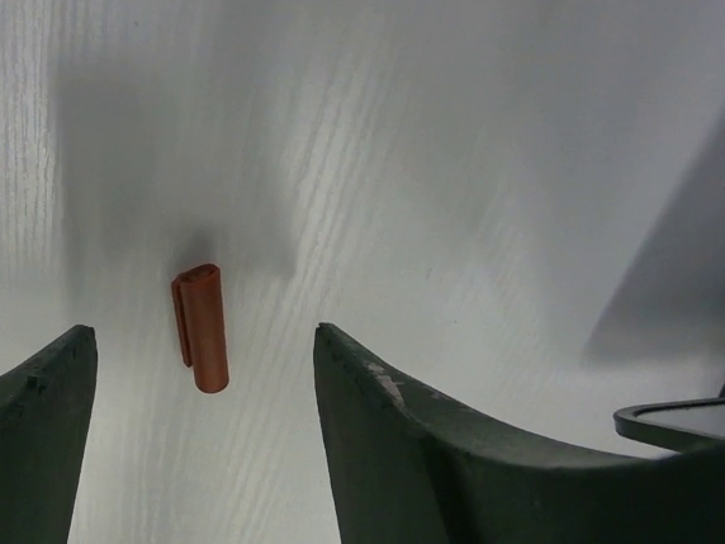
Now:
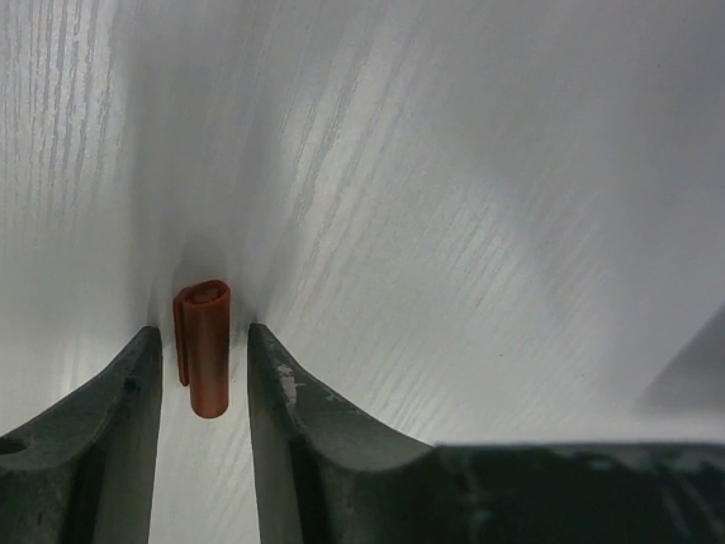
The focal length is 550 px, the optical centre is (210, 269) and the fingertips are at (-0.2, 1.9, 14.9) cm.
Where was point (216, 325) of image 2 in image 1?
[209, 302]
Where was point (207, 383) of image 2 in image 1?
[208, 361]
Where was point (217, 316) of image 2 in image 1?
[209, 293]
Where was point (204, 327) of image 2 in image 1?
[199, 304]
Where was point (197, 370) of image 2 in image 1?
[198, 349]
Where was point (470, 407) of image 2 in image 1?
[440, 369]
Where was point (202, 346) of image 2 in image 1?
[200, 325]
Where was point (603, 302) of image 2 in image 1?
[533, 267]
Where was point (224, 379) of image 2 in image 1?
[223, 356]
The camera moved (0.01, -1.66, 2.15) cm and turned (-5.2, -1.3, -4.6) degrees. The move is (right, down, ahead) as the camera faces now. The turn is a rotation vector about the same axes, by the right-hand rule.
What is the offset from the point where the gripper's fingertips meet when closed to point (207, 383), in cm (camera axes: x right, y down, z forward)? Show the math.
Same point in image 1: (208, 361)
Lens distortion: small
Without the rotation = (208, 361) rotated by (5.2, 1.3, 4.6) degrees = (215, 310)
Shift in y = 310 - 383 = -73 px
Pixels from centre = 310 - 269 = 41 px
Depth = (focal length * move down - pixels from centre * move ahead) / shift = (550 * (-1.66) - 41 * 2.15) / (-73) = (-913 - 88.15) / (-73) = -1001.15 / (-73) = 13.7 cm
Right of the camera = (x - centre x) * depth / focal length = (207 - 210) * 13.7 / 550 = -0.1 cm
Down from the camera = (y - centre y) * depth / focal length = (383 - 269) * 13.7 / 550 = 2.8 cm
From the fingertips = (right, down, depth) - fingertips = (-0.1, 2.8, 13.7) - (-0.2, 1.9, 14.9) = (0.1, 0.9, -1.2) cm
Between the fingers? yes
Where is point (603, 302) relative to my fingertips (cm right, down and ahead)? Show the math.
Same point in image 1: (533, 267)
Lens distortion: small
Without the rotation = (533, 267) rotated by (5.2, 1.3, 4.6) degrees = (552, 244)
Shift in y = 244 - 302 = -58 px
Pixels from centre = 244 - 269 = -25 px
Depth = (focal length * move down - pixels from centre * move ahead) / shift = (550 * (-1.66) - (-25) * 2.15) / (-58) = (-913 - (-53.75)) / (-58) = -859.25 / (-58) = 14.8 cm
Right of the camera = (x - centre x) * depth / focal length = (603 - 210) * 14.8 / 550 = 10.6 cm
Down from the camera = (y - centre y) * depth / focal length = (302 - 269) * 14.8 / 550 = 0.9 cm
From the fingertips = (right, down, depth) - fingertips = (10.6, 0.9, 14.8) - (-0.2, 1.9, 14.9) = (10.8, -1.0, -0.1) cm
Between the fingers? no
